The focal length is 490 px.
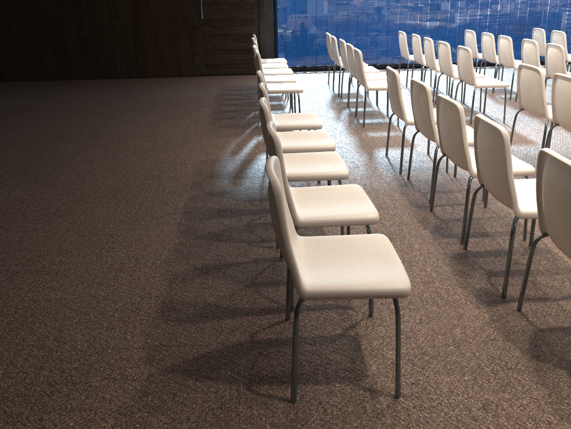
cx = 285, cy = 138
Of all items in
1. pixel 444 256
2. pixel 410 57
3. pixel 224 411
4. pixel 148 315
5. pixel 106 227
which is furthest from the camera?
pixel 410 57

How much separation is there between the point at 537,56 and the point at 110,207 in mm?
5555

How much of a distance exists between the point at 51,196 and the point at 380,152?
300 centimetres

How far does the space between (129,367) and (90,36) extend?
823 centimetres

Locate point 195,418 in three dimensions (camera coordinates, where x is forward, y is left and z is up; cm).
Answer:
(185, 34, -106)

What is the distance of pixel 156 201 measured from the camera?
3.80 metres

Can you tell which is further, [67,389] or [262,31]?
[262,31]

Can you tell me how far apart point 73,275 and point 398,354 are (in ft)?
6.27

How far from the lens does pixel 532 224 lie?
299 centimetres

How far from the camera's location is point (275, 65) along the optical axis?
7.64 metres

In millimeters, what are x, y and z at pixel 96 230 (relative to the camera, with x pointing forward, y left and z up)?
(3353, 1299, -627)

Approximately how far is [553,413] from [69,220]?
121 inches

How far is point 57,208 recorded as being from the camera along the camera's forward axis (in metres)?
3.71

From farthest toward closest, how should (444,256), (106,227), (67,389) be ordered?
(106,227)
(444,256)
(67,389)

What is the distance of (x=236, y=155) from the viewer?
4.86 metres

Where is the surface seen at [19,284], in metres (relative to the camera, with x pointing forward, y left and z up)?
(2.74, 1.49, -0.81)

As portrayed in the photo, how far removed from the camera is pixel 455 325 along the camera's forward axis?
2340 mm

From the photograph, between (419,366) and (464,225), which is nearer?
(419,366)

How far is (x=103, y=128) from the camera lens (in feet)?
19.5

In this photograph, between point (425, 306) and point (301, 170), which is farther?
point (301, 170)

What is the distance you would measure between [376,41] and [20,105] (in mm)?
6493

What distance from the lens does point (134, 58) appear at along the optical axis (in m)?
9.37

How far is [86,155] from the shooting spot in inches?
194
